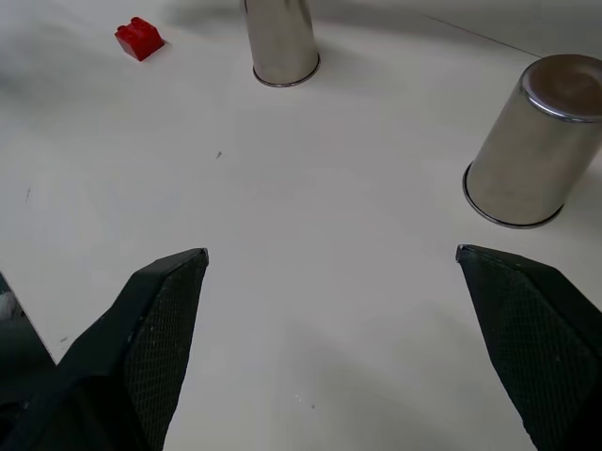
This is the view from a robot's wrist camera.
I want to know how far point column 291, row 54 is from the camera.
[1] 45.2 centimeters
[2] 29.4 centimeters
2
Estimate how far from the lens point column 169, row 408 is.
[1] 34.9 centimeters
[2] 15.9 centimeters
[3] 7.2 centimeters
3
How far is point column 531, row 371 from me, looking through this camera?
[1] 3.8 centimeters
[2] 7.1 centimeters
2
the depth at point column 525, row 423?
[1] 3.6 centimeters
[2] 7.2 centimeters
[3] 14.6 centimeters
[4] 1.8 centimeters
2
Q: distance between point column 531, row 371 and point column 514, row 224?
[1] 34.0 centimeters
[2] 65.7 centimeters
[3] 17.6 centimeters
3
Under 43 centimeters from the camera, point column 514, row 224?
[1] No
[2] Yes
2
What's the spatial distance between point column 525, row 423 and point column 514, row 112?
[1] 6.9 centimeters
[2] 16.0 centimeters
[3] 24.3 centimeters
[4] 10.5 centimeters
2
How far into the scene is point column 514, row 112, counting from the camera?
[1] 39.6 centimeters
[2] 85.6 centimeters
[3] 18.3 centimeters
[4] 8.5 centimeters
3
